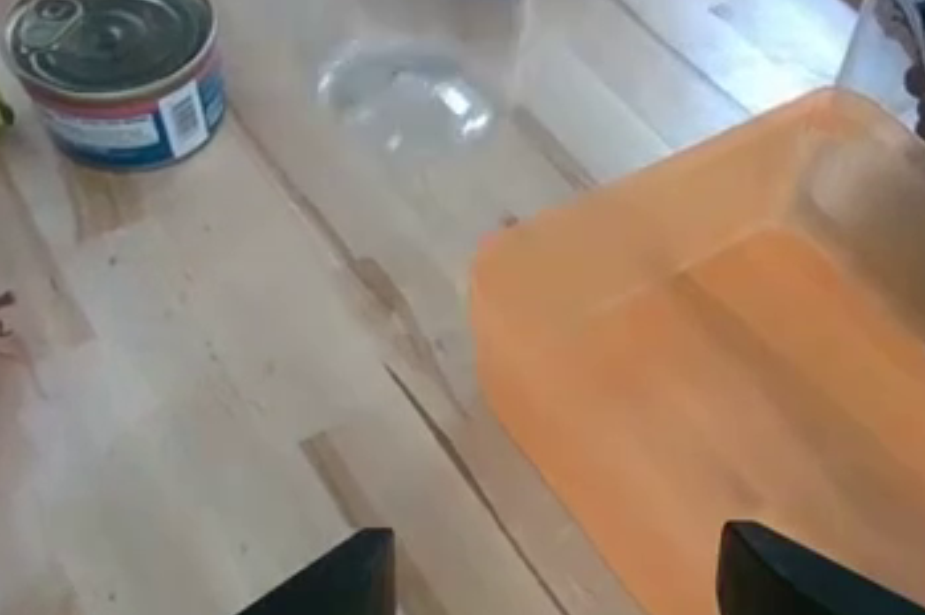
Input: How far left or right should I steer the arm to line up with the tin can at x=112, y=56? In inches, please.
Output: 6.5 in left
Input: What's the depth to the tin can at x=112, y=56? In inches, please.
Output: 13.6 in
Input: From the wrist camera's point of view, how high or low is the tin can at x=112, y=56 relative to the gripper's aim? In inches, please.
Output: 2.8 in up
